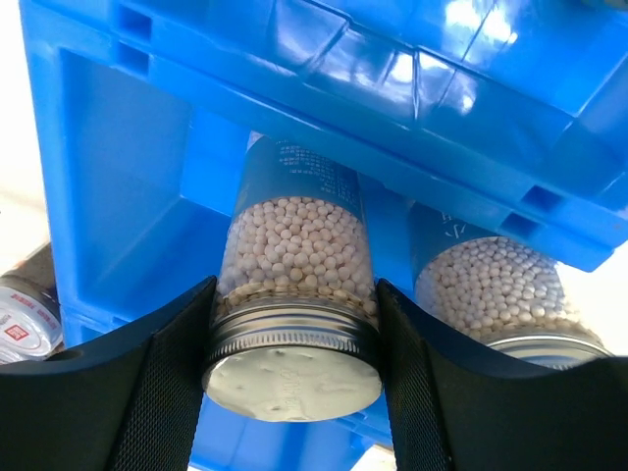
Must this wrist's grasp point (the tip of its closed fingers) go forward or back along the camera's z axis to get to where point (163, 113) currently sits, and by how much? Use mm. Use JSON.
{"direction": "forward", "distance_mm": 52}

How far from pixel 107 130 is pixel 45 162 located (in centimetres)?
2.7

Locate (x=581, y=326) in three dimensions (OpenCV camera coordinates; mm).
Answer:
(78, 25, 111)

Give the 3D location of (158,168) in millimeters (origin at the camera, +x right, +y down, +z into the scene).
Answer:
(-93, -43, 227)

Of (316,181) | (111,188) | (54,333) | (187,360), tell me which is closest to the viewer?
(187,360)

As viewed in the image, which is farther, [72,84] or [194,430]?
[72,84]

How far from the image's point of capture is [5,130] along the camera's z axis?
0.284 m

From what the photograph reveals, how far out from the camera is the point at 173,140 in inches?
9.06

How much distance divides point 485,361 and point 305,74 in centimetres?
9.2

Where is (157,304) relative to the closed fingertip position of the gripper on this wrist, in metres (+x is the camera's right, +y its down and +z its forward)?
(-0.082, 0.019, 0.065)

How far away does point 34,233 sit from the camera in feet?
1.141

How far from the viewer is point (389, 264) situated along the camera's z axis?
0.909 feet

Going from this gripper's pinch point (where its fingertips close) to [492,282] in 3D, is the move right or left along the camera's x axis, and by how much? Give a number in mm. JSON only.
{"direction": "right", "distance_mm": 64}

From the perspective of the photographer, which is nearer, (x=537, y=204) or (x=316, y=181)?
(x=537, y=204)

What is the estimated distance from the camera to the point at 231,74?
0.114 metres

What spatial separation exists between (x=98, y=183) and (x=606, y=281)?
0.314 m

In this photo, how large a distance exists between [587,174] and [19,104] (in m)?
0.342

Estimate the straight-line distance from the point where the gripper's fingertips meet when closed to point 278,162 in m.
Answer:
0.048

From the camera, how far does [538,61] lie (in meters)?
0.188

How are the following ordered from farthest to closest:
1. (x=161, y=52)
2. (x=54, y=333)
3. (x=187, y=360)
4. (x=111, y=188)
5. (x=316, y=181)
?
(x=54, y=333), (x=111, y=188), (x=316, y=181), (x=161, y=52), (x=187, y=360)

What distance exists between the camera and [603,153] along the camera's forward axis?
6.54 inches

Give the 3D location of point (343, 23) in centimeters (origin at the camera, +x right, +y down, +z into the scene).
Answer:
(1.5, -10.8, 18.9)

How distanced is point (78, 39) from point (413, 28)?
0.149 m

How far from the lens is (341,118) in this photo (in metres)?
0.116

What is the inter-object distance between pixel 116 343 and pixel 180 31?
0.088 m

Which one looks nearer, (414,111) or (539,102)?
(414,111)

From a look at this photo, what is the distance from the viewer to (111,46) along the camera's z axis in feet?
0.382
